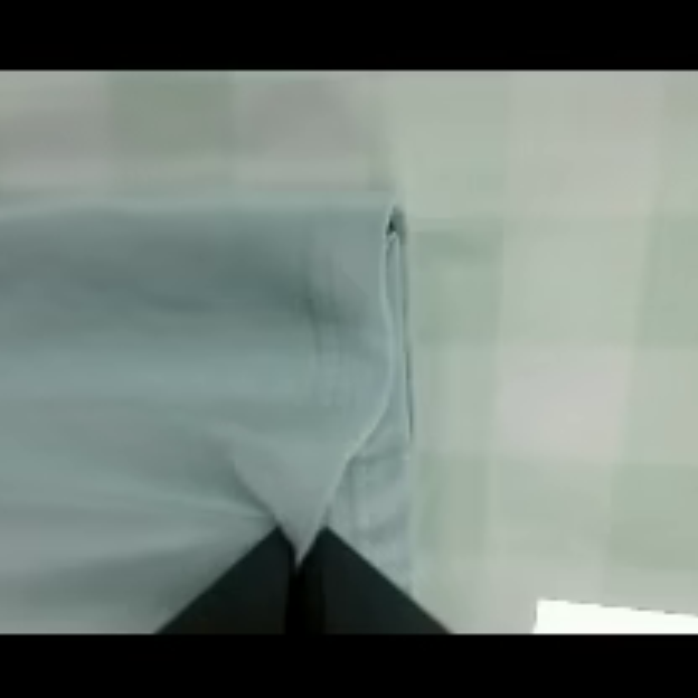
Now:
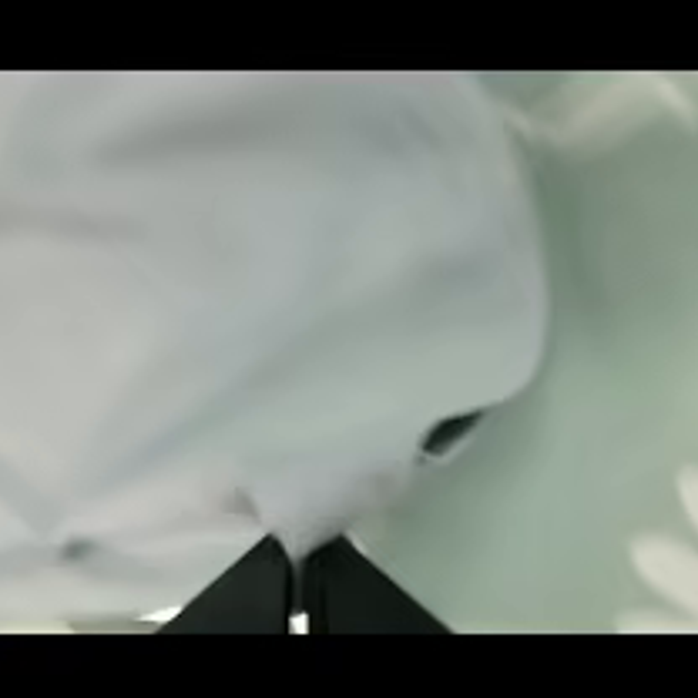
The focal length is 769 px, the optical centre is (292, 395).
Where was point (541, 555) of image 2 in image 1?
out of view
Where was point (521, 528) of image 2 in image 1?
out of view
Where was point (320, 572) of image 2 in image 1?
on the gripper
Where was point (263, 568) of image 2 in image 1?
on the gripper
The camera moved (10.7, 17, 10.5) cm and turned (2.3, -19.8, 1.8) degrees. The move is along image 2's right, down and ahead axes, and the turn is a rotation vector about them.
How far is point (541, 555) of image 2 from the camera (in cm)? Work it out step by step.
Match in image 1: out of view, so can't triangulate
Depth: about 19.0 cm
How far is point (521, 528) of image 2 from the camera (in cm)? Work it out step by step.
Match in image 1: out of view, so can't triangulate
Depth: about 19.1 cm
